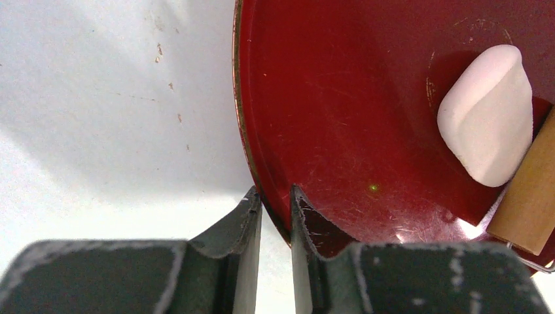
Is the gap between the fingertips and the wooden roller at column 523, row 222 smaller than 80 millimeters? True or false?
False
